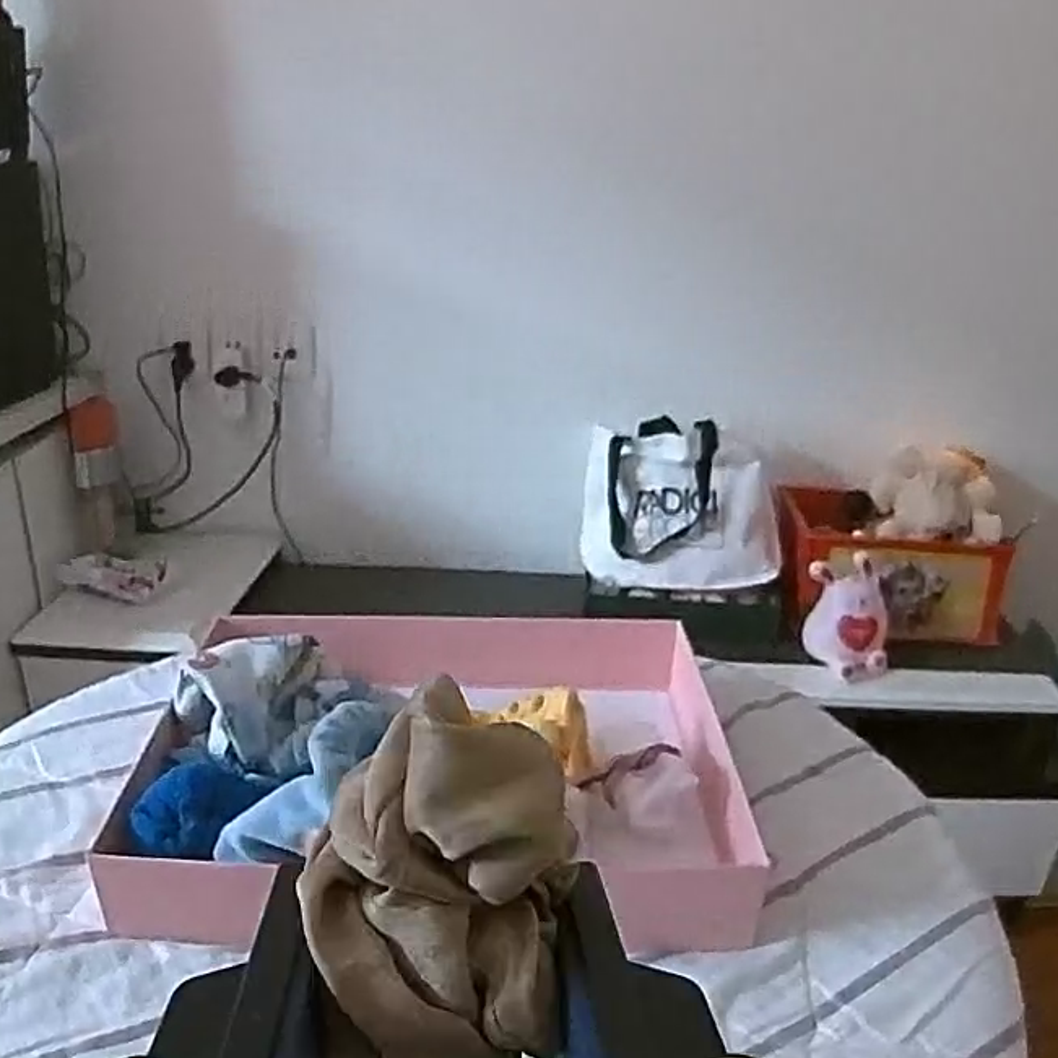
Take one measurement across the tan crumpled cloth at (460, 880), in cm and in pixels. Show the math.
True span: about 3.0 cm
Edge pixels: (298, 902), (575, 865)
Span in the image = sqrt((575 - 298)^2 + (902 - 865)^2) = 279 px
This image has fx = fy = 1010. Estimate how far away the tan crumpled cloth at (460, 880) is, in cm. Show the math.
Depth = focal length * true span / span in the image = 1010 * 3.0 / 279 = 10.9 cm
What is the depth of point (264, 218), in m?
1.424
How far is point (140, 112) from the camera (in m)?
1.371
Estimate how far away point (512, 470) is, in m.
1.548
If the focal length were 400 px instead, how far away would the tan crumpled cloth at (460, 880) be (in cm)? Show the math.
Depth = focal length * true span / span in the image = 400 * 3.0 / 279 = 4.3 cm
